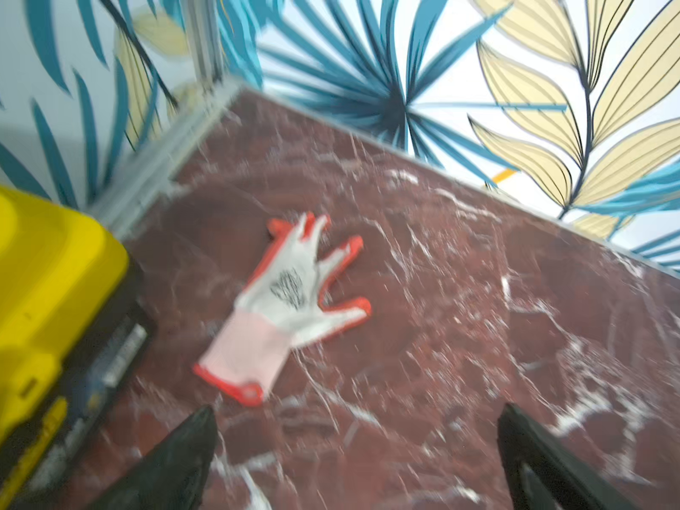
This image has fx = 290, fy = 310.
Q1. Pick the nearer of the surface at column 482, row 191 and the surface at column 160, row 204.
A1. The surface at column 160, row 204 is nearer.

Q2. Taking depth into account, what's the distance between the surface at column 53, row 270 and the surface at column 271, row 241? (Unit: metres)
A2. The distance is about 0.215 metres.

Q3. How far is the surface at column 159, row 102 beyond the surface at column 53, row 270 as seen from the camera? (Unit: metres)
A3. 0.281 metres, approximately.

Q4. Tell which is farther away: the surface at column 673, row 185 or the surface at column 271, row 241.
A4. The surface at column 673, row 185, by depth.

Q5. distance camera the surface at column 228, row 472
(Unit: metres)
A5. It's 0.247 metres away.

